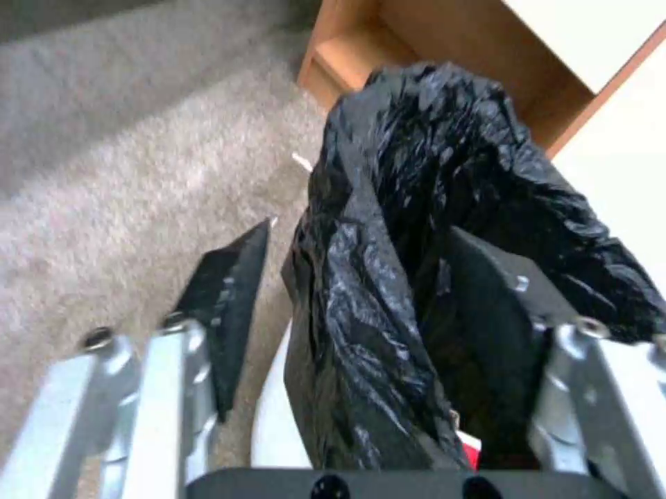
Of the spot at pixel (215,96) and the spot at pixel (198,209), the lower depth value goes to the spot at pixel (198,209).
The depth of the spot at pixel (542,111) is 0.644 m.
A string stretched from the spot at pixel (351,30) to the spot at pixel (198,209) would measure 0.452 m.
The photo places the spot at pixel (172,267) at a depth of 0.388 m.
